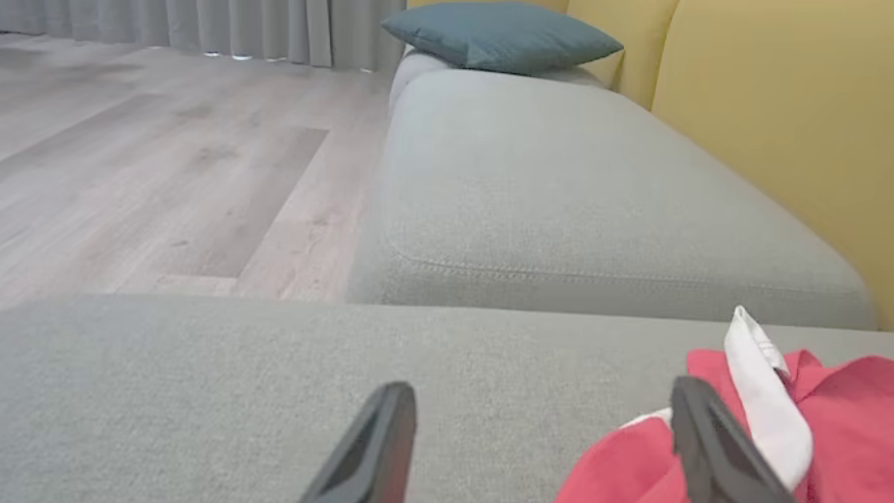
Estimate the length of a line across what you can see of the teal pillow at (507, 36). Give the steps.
Real size: about 65.2 cm
Opposite edges: (382, 24), (622, 48)
Apparent size = sqrt((622 - 382)^2 + (48 - 24)^2) = 241 px
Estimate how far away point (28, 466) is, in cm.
26.9
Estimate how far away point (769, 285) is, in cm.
66.7
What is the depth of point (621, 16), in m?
1.825
